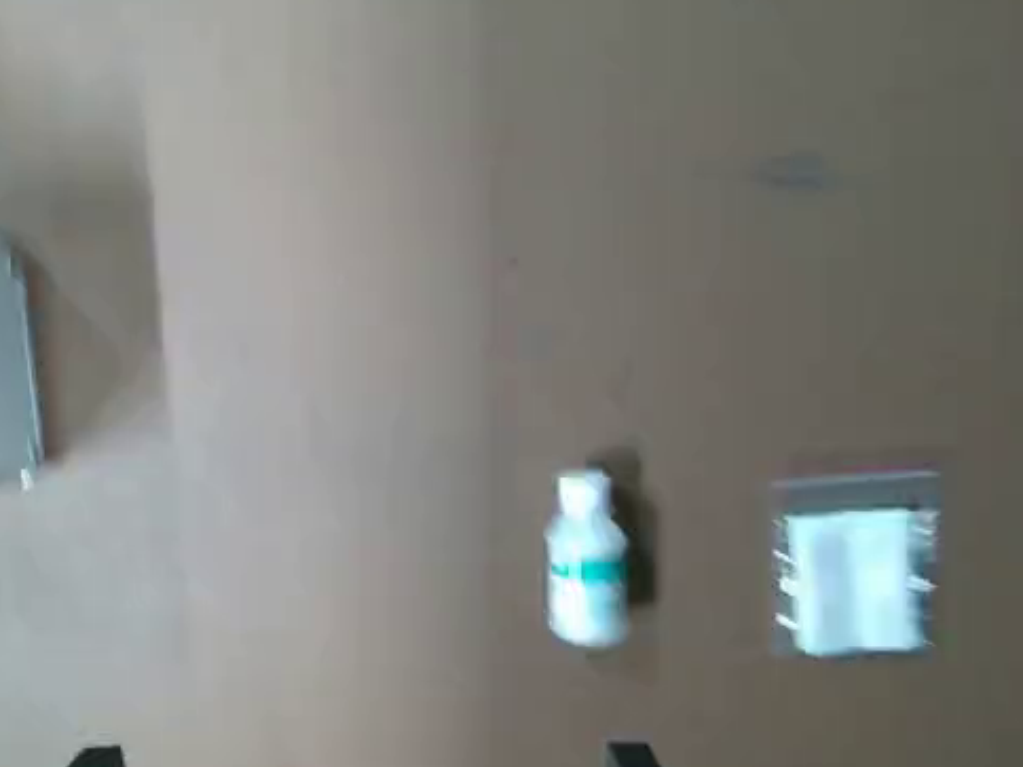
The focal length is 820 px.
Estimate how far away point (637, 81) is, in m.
0.460
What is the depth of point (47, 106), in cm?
52.3
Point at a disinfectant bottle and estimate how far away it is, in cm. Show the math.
Pixel: (588, 546)
Endpoints: (586, 470), (586, 645)
Size in the image = 645 - 470 = 175 px
True size ≈ 10.6 cm
Depth = focal length * true size / size in the image = 820 * 10.6 / 175 = 49.7 cm
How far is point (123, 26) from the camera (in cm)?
50.3
